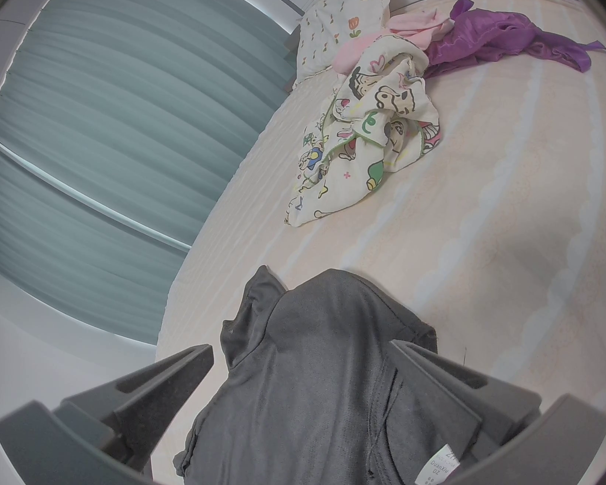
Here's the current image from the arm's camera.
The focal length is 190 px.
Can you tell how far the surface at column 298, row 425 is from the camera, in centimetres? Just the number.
13.4
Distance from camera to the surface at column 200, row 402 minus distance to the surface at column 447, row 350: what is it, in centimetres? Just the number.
18.3
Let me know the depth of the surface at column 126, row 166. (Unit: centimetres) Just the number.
98.2
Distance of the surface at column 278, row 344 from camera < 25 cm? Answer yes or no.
Yes
